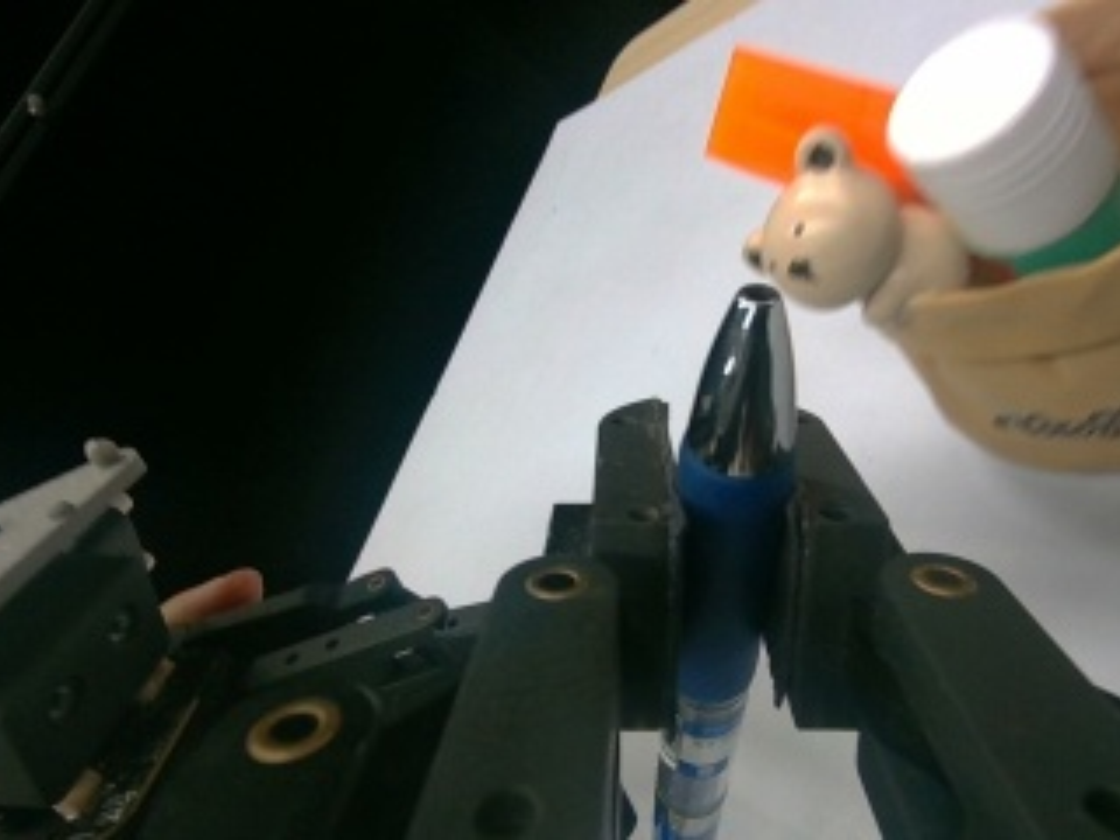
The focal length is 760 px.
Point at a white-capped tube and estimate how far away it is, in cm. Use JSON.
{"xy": [1002, 131], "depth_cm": 10.4}
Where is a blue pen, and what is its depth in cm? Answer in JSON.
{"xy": [729, 509], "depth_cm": 8.3}
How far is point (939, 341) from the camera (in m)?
0.143
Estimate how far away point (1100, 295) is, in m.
0.119
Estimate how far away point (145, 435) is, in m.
0.953
